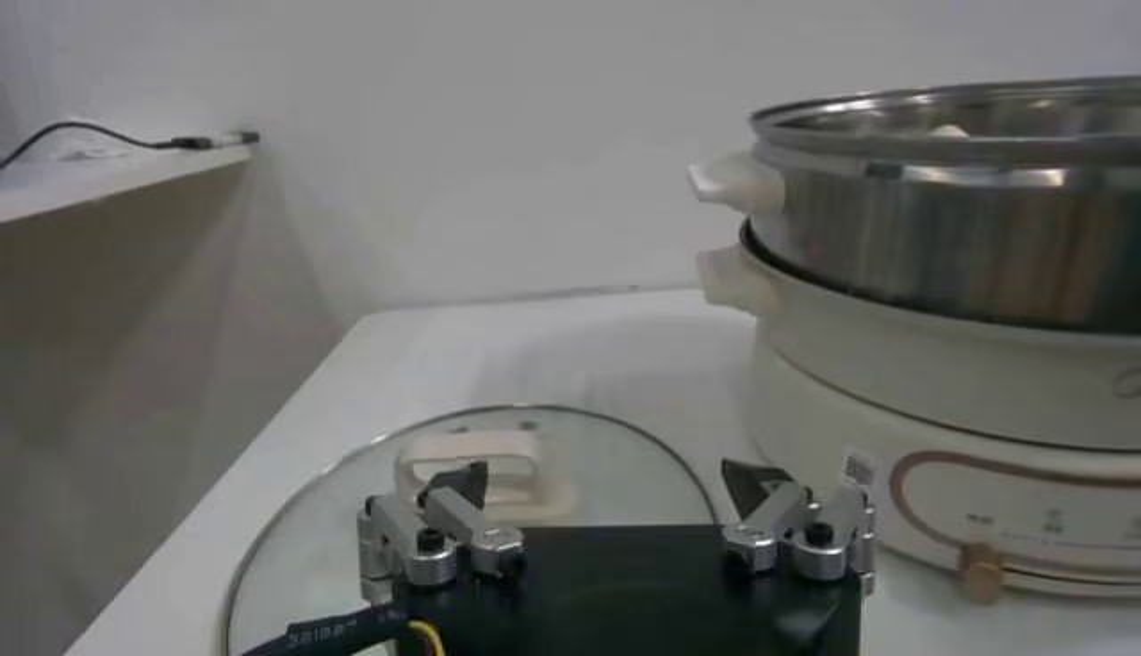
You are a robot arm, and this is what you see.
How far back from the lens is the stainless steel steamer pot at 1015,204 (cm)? 21.7 centimetres.
